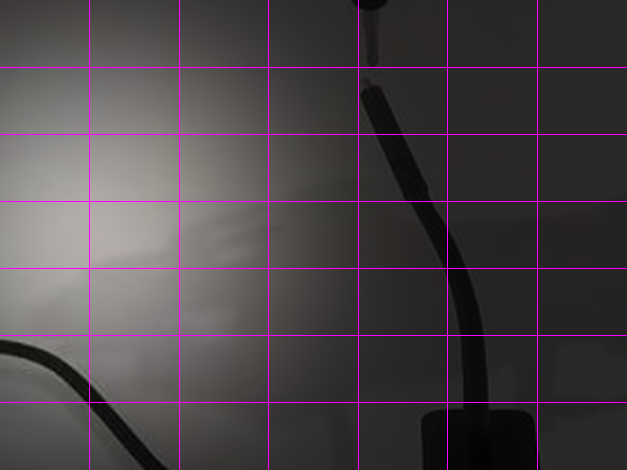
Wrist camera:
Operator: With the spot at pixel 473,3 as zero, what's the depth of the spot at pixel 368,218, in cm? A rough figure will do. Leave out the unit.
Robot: -8
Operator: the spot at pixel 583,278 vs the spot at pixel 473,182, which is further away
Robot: spot at pixel 473,182
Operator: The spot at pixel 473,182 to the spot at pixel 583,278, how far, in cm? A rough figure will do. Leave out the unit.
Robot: 6
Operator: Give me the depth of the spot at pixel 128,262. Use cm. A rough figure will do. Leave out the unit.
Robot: 34
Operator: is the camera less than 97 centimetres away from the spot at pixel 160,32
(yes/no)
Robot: yes
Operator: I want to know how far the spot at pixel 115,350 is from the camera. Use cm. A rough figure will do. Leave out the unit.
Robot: 31
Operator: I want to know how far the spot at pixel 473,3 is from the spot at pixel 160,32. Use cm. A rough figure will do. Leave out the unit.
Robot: 16
